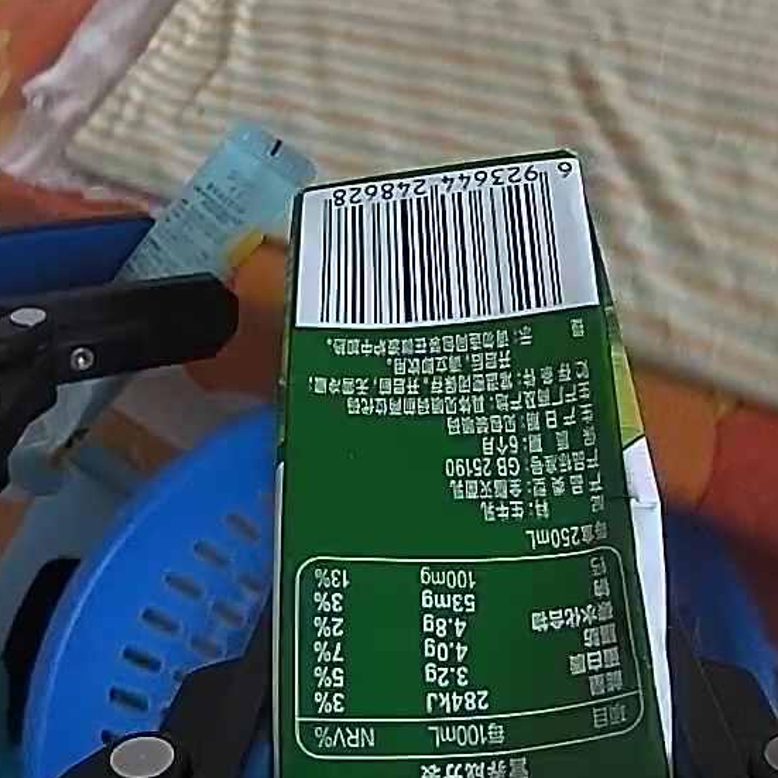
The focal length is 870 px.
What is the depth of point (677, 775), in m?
0.08
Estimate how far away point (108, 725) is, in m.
0.29
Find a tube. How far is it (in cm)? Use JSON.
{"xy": [219, 194], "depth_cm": 19.2}
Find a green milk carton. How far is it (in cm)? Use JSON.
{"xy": [468, 561], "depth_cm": 9.2}
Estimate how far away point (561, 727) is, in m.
0.08
